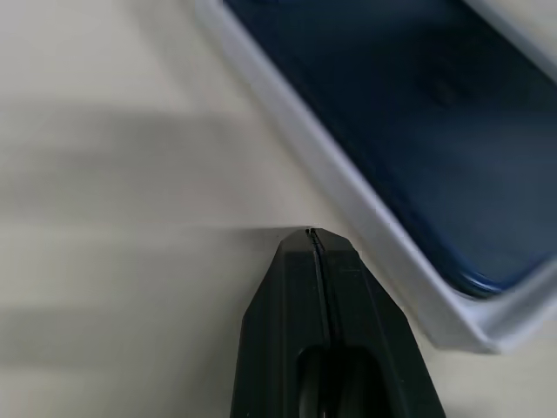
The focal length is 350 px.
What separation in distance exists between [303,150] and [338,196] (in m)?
0.019

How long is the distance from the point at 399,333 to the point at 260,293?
28mm

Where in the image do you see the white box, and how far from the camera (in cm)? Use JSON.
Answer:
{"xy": [365, 228], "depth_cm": 9.5}

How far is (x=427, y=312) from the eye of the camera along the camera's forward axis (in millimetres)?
87

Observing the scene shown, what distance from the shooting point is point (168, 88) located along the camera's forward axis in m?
0.115

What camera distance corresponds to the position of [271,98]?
4.41 inches

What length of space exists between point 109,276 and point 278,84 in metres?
0.074

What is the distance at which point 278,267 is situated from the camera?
0.074 metres

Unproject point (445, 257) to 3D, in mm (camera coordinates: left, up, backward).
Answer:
(-42, -12, -87)

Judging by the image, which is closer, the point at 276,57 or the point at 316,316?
the point at 316,316

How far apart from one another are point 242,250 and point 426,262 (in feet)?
0.161

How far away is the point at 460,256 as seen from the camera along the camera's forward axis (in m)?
0.087

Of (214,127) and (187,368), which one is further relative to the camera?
(214,127)

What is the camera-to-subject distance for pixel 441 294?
0.083 m

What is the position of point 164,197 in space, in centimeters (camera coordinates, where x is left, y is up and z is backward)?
(3.4, 0.4, -10.1)

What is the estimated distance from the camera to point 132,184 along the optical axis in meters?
0.102

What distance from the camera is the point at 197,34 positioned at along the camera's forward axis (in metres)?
0.123

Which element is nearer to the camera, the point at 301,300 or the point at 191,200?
the point at 301,300
